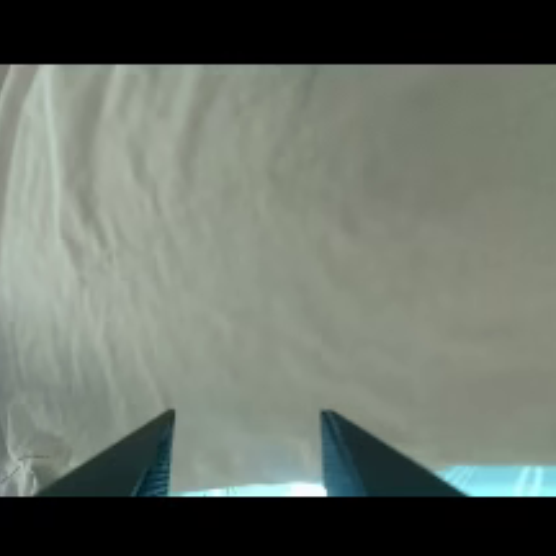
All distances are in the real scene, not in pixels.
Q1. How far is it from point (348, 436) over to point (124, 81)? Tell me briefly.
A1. distance from point (348, 436) to point (124, 81) is roughly 26.2cm

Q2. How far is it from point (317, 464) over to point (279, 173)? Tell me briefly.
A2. distance from point (317, 464) to point (279, 173) is roughly 15.2cm

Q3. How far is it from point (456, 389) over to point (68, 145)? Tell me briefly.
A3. distance from point (456, 389) to point (68, 145) is roughly 29.3cm

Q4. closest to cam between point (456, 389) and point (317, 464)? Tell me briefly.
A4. Depth-wise, of point (456, 389) and point (317, 464), the nearer is point (456, 389).

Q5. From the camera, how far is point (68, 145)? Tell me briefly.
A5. In this image, the depth of point (68, 145) is roughly 39.5cm.

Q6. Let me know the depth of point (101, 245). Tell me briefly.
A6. The z-distance from the camera to point (101, 245) is 39.4cm.

